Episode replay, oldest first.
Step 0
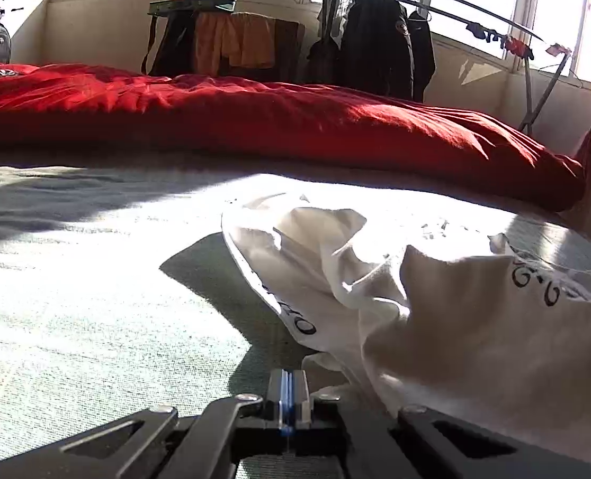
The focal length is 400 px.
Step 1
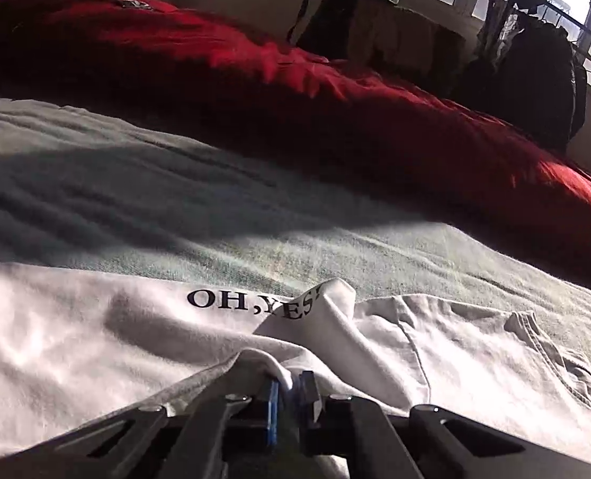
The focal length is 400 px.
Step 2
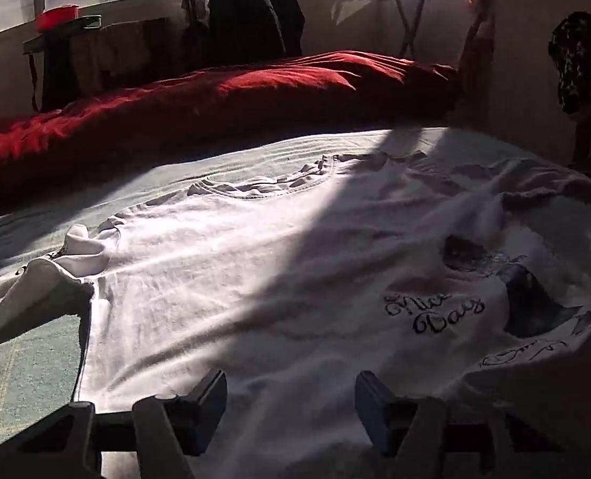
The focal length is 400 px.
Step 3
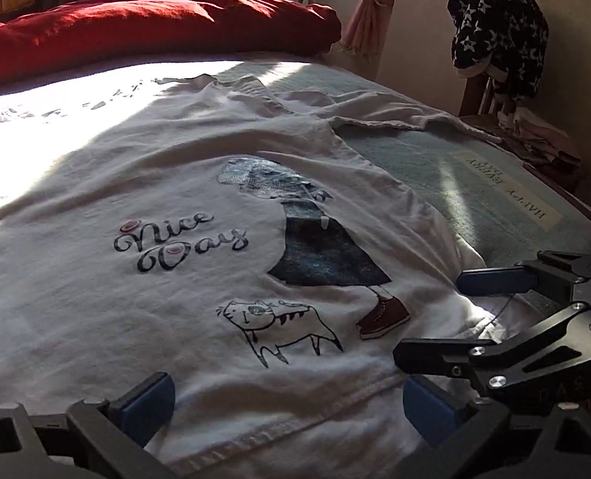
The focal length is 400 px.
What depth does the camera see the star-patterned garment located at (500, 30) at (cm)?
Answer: 99.8 cm.
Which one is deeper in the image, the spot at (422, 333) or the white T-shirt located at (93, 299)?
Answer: The spot at (422, 333).
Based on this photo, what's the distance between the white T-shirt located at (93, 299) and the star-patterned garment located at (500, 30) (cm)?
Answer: 131.4 cm.
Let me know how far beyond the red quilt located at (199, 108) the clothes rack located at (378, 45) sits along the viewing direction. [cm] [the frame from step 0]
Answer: 85.0 cm.
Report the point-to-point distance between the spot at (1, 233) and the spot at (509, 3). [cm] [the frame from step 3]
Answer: 139.2 cm.
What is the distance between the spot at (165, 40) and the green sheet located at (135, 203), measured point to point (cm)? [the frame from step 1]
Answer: 38.7 cm.
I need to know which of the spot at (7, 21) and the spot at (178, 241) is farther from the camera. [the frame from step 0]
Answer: The spot at (7, 21).
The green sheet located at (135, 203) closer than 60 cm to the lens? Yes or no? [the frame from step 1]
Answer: Yes.
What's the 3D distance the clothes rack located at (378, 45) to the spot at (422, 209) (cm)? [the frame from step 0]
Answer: 122.0 cm.
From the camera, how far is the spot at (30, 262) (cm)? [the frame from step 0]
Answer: 28.4 cm.
